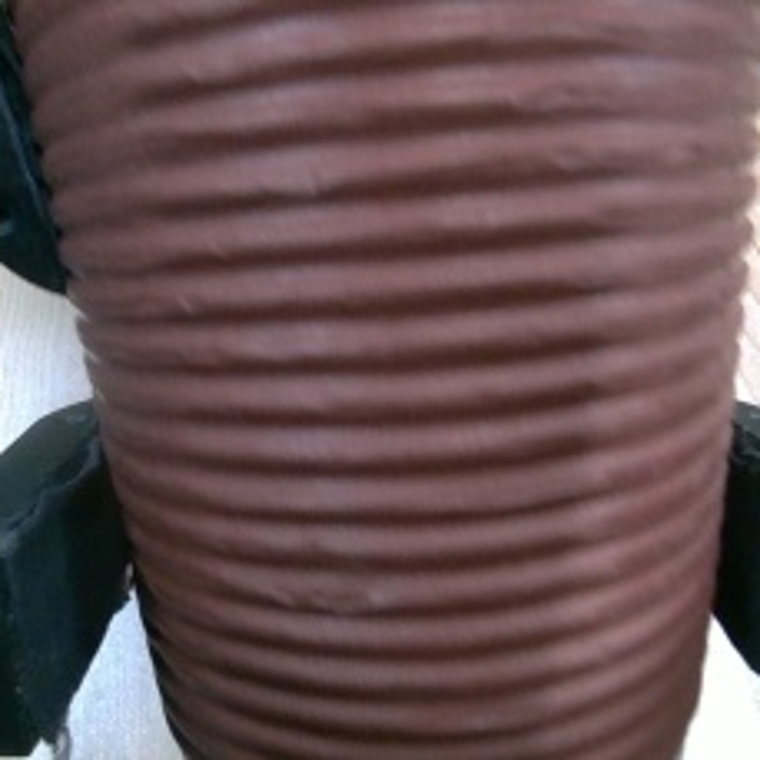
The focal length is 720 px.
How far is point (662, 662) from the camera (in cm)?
6.5
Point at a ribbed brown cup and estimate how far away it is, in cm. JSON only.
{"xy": [399, 197], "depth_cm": 4.8}
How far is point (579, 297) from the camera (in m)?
0.052
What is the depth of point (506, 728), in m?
0.060
